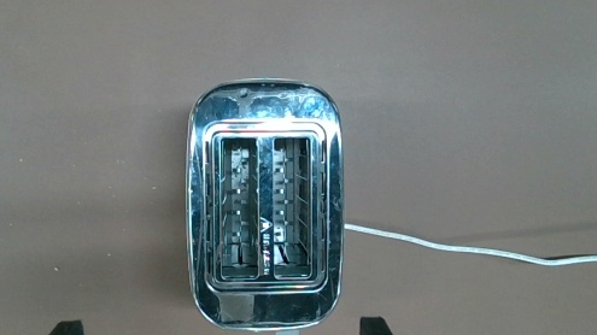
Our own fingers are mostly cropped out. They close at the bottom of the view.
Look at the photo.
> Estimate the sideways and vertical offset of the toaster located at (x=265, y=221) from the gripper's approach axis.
right: 2.5cm and down: 3.6cm
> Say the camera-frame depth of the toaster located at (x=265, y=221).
45.7cm
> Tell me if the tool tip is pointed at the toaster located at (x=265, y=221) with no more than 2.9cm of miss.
no
